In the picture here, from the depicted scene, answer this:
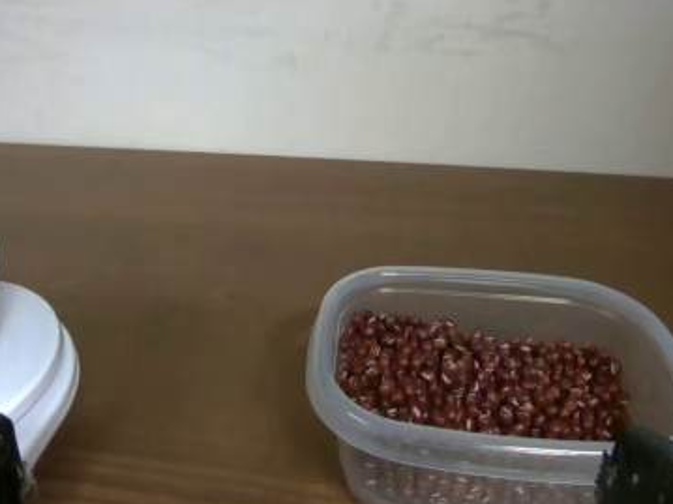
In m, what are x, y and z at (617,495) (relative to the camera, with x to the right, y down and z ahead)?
(0.043, 0.037, 0.095)

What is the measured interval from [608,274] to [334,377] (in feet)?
0.92

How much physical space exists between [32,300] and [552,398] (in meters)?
0.28

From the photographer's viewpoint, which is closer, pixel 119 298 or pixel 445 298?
pixel 445 298

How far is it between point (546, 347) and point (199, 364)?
19.4 centimetres

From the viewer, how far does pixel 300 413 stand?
0.33m

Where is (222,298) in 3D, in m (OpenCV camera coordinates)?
(-0.078, 0.032, 0.416)

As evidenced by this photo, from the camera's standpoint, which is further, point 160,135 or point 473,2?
point 160,135

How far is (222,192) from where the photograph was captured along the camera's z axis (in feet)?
1.82

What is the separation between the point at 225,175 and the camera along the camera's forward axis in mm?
586

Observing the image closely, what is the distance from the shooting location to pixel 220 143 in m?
0.62

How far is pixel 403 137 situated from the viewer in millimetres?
610

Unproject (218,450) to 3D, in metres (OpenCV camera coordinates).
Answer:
(-0.059, 0.099, 0.307)

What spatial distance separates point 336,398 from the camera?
239 mm

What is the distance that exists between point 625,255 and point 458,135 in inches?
7.87

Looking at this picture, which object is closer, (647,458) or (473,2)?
(647,458)

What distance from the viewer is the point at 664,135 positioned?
0.59 m

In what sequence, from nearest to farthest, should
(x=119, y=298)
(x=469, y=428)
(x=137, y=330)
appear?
(x=469, y=428), (x=137, y=330), (x=119, y=298)

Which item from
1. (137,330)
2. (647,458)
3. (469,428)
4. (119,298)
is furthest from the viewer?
(119,298)

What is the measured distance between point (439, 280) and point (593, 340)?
8.3 centimetres

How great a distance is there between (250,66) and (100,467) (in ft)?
1.33

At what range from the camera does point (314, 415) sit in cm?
32.9

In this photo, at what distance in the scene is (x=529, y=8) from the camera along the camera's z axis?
21.14 inches
